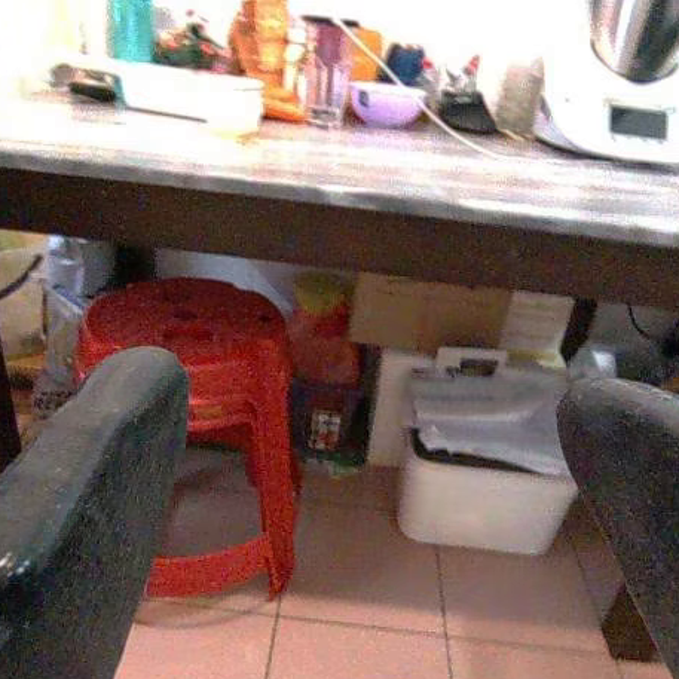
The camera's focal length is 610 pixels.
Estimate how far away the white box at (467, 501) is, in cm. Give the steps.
Real size ≈ 28.7 cm
Edges: (401, 485), (560, 525)
Size in the image = √((560 − 401)² + (525 − 485)²) = 164 px
Distance = focal length × real size / size in the image = 610 × 28.7 / 164 = 106.8 cm
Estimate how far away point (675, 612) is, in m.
0.074
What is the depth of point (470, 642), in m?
0.936
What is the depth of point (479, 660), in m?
0.911
